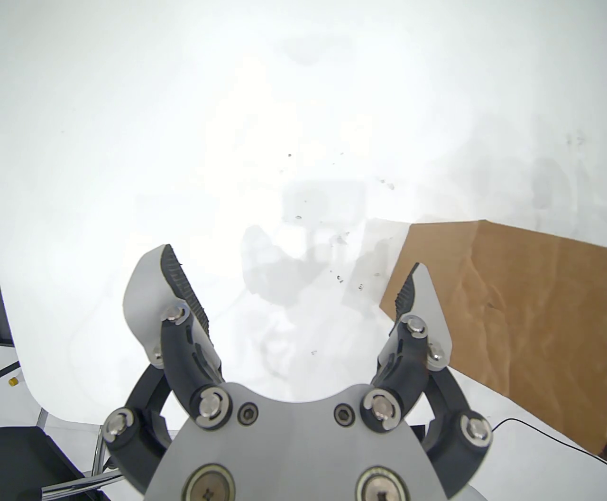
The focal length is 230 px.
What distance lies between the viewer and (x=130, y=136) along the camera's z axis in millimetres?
191

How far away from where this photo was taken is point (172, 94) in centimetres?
18.5

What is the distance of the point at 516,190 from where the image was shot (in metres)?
0.192

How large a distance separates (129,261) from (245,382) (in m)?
0.160

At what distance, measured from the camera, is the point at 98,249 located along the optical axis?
206 mm

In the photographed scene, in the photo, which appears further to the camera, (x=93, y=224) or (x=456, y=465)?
(x=93, y=224)

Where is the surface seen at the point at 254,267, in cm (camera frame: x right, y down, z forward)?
(-3.6, 1.1, 20.6)

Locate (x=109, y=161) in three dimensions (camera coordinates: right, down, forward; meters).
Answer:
(-0.165, -0.084, 0.194)

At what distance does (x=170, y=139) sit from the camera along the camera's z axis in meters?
0.191

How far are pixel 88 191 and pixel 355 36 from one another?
0.269 meters

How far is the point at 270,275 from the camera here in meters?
0.206

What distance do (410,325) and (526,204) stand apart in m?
0.216

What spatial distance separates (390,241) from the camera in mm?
200

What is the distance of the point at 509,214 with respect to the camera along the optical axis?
0.195 meters

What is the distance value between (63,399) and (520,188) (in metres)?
0.517

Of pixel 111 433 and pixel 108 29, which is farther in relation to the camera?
pixel 108 29

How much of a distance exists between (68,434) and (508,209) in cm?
185.7

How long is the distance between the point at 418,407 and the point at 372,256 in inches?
6.50

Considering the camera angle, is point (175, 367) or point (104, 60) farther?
point (104, 60)

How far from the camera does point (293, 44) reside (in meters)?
0.178

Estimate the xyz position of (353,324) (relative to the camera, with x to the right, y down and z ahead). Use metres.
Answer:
(0.055, 0.064, 0.212)
